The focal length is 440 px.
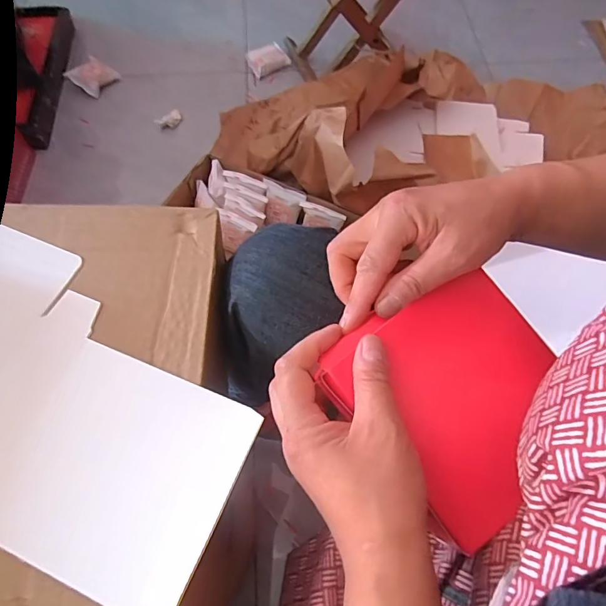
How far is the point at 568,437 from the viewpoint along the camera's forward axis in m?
0.16

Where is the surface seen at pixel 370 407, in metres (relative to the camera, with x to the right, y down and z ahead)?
(0.035, 0.054, 0.227)

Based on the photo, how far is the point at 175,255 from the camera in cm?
34.5

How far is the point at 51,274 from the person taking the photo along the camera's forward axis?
33.0 centimetres

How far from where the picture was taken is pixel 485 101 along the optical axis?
1.00 m

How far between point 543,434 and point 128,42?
1.23m

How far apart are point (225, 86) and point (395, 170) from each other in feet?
1.88

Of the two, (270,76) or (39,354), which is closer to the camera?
(39,354)

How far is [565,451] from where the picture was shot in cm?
15.5

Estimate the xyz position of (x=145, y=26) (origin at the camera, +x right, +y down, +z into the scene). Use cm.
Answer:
(-52.2, -91.7, 145.9)

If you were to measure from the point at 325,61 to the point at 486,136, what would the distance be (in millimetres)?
509

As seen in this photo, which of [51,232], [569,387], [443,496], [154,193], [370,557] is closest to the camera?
[569,387]

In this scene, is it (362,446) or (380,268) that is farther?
(380,268)

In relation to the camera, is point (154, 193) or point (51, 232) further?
point (154, 193)

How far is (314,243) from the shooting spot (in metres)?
0.32

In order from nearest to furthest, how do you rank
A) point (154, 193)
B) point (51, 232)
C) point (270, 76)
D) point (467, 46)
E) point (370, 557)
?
1. point (370, 557)
2. point (51, 232)
3. point (154, 193)
4. point (270, 76)
5. point (467, 46)

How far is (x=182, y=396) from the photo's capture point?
294 millimetres

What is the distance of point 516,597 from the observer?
0.15 m

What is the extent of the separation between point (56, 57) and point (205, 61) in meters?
0.36

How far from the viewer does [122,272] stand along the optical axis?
337 mm

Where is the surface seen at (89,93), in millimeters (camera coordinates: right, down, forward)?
(-502, -493, 1036)

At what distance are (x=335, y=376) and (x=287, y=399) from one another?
3.4 centimetres

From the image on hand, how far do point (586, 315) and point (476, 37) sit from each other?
1.10 metres
